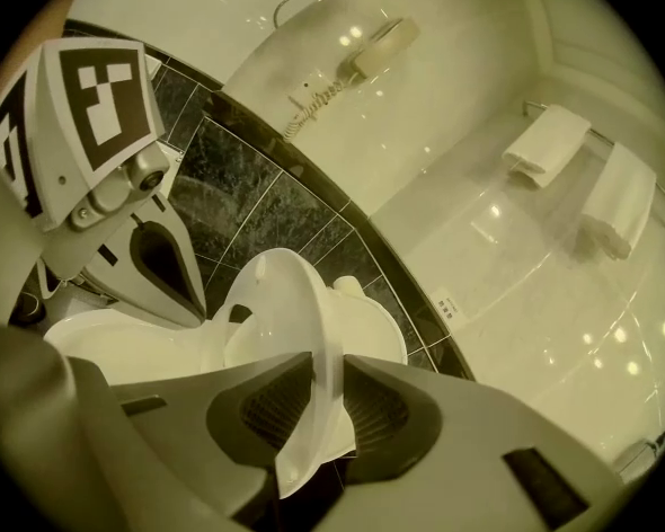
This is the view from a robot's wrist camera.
How far back from the lens is the spot at (435, 229)? Reply in plain English. Approximately 17.1in.
what's the gap in depth from the spot at (228, 233) to the spot at (373, 232)
Reply in plain English. About 3.5in further away.
Please tell me the depth of the spot at (343, 215) as seen from the camera. Reply in plain English. Around 22.7in.
Give the 3D distance separating the spot at (373, 232) and the spot at (470, 298). Reply in plain English. Best guess: 14.1in.
Let me know the depth of the spot at (470, 298). Reply in plain English. It's roughly 12.9in from the lens.
Which is further off, the spot at (423, 320) or the spot at (352, 160)? Reply in plain English. That would be the spot at (352, 160).
Find the real distance, not the image one, between the spot at (228, 233) and the spot at (352, 160). Reply in plain English. Roughly 17.3in.
Please compute the straight-line distance between the spot at (423, 320) and the spot at (435, 229). Reply in plain English. Around 10.0in.
